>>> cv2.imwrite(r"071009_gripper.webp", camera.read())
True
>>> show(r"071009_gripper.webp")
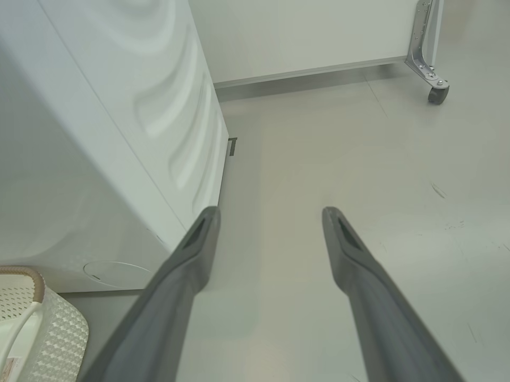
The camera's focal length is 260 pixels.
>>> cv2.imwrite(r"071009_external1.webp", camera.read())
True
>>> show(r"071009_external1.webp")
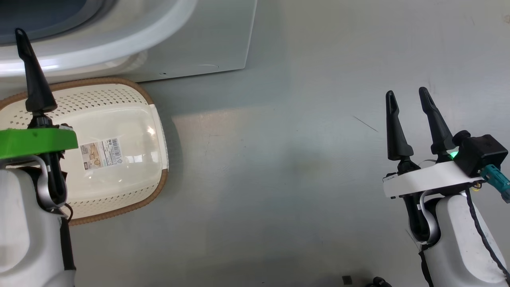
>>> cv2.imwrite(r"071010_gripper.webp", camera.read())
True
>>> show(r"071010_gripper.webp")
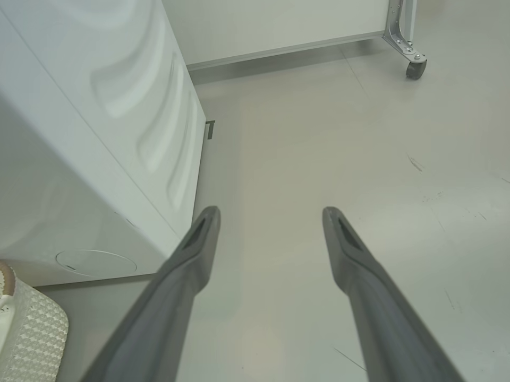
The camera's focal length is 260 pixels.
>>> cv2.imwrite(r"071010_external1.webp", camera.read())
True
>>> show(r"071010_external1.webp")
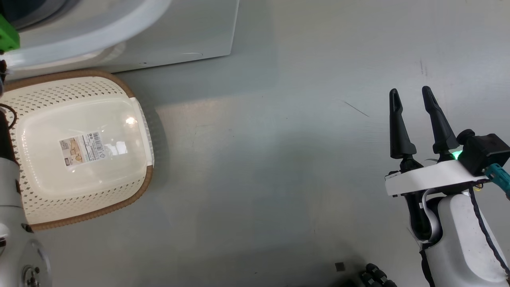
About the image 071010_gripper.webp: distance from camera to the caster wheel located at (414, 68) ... 29.6 inches
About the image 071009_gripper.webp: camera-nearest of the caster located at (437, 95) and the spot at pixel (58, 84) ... The spot at pixel (58, 84)
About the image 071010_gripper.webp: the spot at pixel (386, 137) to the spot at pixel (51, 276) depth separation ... 7.6 inches
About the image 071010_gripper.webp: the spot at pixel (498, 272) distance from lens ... 14.7 inches
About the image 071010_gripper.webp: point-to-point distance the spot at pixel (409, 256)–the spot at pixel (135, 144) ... 18.0 inches
